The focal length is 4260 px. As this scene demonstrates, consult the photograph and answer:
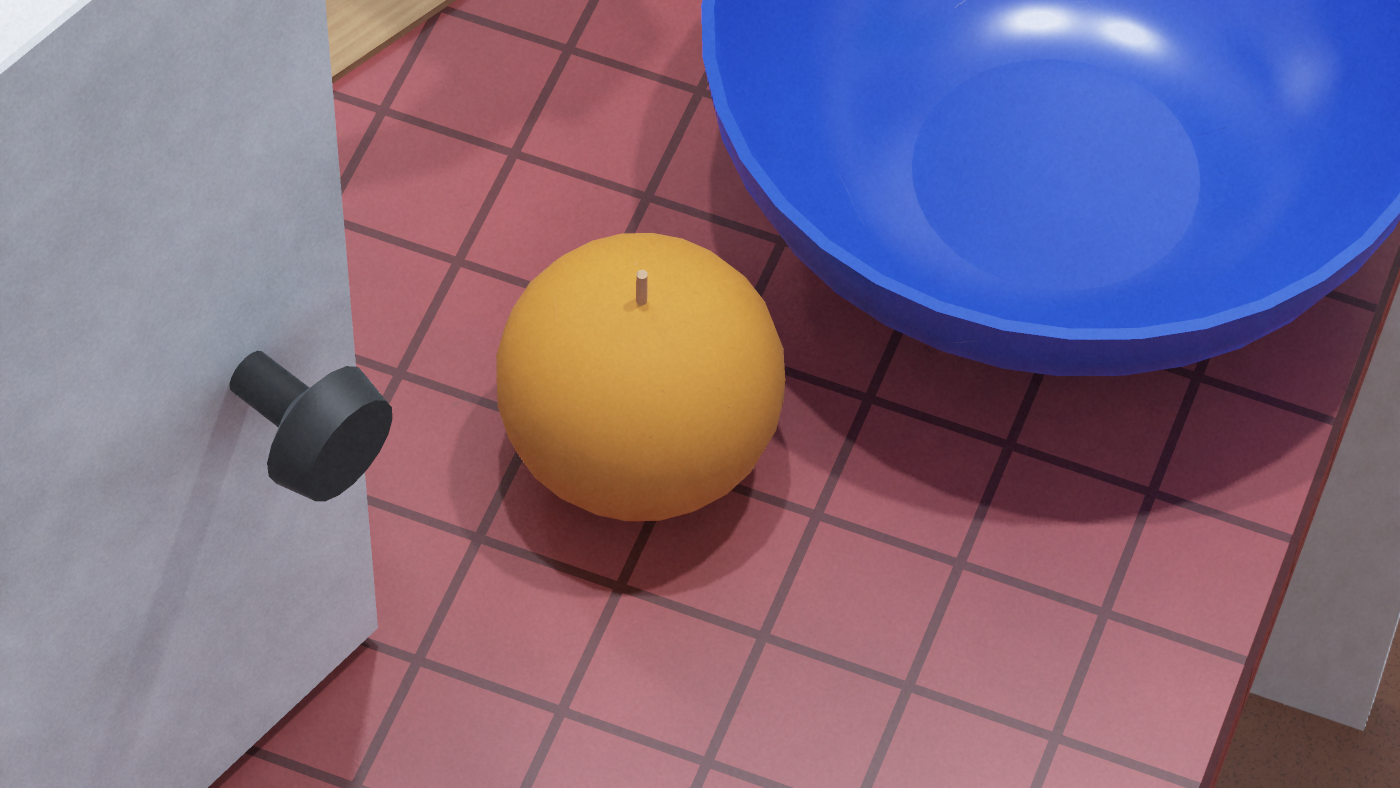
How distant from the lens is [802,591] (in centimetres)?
97.9

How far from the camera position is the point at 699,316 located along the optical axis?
3.113ft

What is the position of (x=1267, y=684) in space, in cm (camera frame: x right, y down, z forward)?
(27.2, 13.9, 204.4)

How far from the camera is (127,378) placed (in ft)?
2.630

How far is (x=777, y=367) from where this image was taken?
37.92 inches

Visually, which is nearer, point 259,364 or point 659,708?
point 259,364

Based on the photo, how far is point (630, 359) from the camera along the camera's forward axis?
0.942 metres

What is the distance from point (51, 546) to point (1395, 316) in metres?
1.049

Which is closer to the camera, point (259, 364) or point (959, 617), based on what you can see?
point (259, 364)

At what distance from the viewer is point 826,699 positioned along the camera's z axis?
96.3 centimetres

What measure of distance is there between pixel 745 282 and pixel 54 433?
8.71 inches

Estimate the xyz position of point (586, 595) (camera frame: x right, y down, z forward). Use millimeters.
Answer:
(-26, 46, 977)

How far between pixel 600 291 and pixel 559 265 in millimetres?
18

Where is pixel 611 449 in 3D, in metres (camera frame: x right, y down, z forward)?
(-0.020, 0.012, 0.946)

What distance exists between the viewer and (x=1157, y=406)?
1009 mm

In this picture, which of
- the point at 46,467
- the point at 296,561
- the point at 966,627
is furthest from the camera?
the point at 966,627

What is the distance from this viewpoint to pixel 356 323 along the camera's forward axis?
1018 mm

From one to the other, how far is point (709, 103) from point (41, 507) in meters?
0.297

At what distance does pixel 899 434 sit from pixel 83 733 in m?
0.224

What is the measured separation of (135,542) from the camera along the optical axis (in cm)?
84.4

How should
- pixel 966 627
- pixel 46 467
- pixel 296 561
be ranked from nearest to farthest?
pixel 46 467, pixel 296 561, pixel 966 627

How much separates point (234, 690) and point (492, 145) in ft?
0.605
